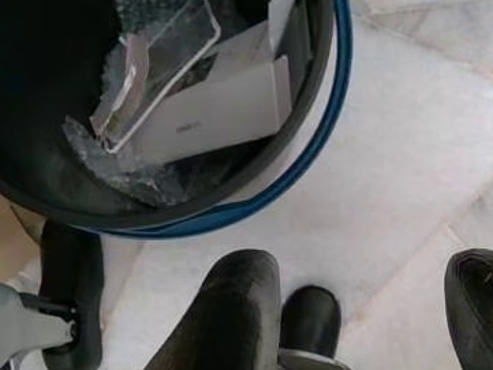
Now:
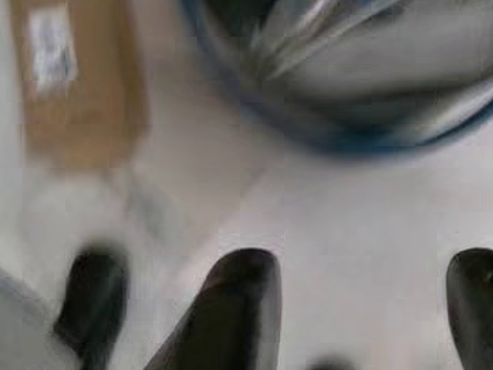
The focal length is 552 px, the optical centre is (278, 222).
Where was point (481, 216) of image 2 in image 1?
[367, 225]
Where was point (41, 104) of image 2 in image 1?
out of view
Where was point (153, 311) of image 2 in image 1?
out of view
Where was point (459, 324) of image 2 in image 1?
on the gripper
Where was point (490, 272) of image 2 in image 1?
on the gripper
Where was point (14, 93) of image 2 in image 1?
out of view
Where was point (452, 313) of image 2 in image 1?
on the gripper
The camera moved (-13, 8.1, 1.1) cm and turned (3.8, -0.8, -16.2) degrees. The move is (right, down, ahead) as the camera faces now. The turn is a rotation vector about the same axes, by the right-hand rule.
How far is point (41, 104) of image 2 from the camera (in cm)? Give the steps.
In image 1: out of view, so can't triangulate
Estimated depth ≈ 65.2 cm
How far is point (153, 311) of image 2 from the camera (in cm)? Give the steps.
In image 1: out of view, so can't triangulate
Estimated depth ≈ 64.9 cm
